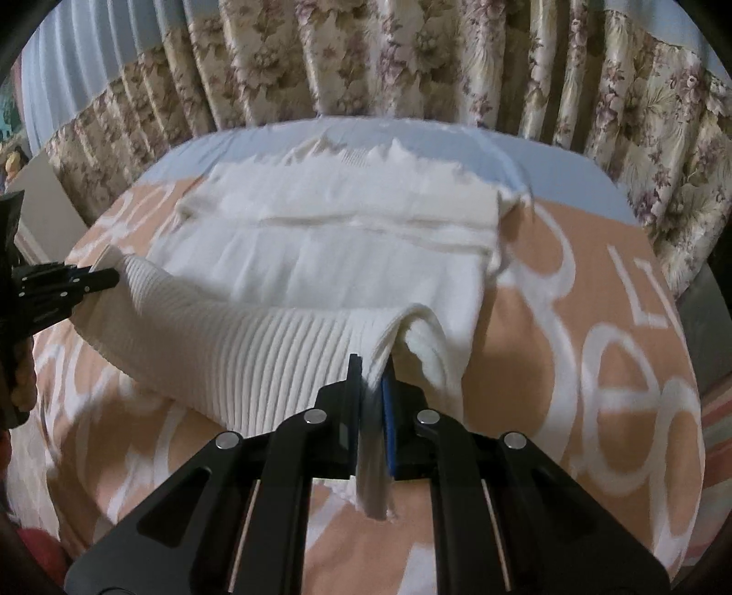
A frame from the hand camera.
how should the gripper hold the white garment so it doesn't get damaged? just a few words pinch an edge gently, don't yank
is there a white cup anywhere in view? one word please no
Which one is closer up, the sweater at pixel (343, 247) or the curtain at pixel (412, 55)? sweater
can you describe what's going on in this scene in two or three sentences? a white garment with a ribbed section is spread out on an orange-brown cloth with big pale lettering and a blue border. a black gripper on the left is holding up one edge of it, while the camera's own gripper reaches in from the bottom. flower-patterned fabric hangs in folds along the back.
